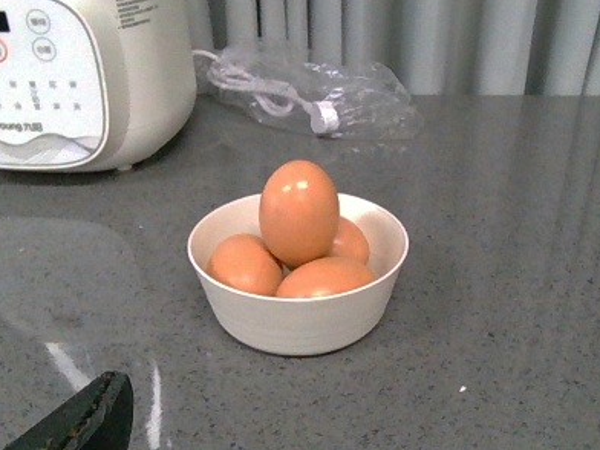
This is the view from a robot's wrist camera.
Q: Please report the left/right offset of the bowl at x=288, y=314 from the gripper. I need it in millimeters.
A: The arm's lateral step to align the jaws with the bowl at x=288, y=314 is 23 mm left.
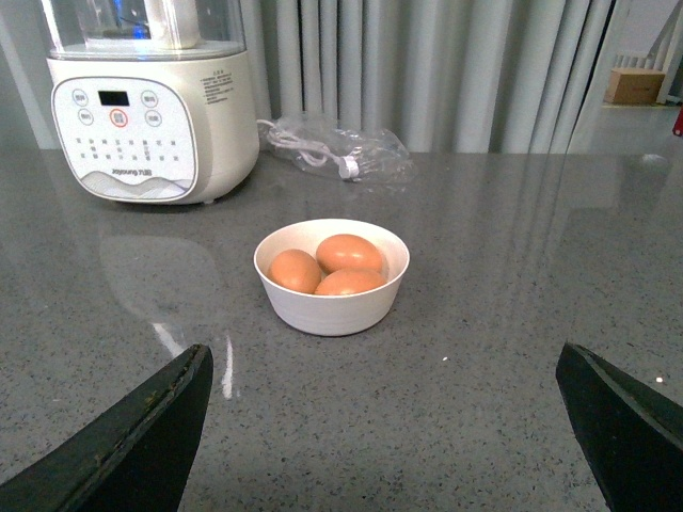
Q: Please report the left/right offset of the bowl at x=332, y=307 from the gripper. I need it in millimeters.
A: The arm's lateral step to align the jaws with the bowl at x=332, y=307 is 15 mm left.
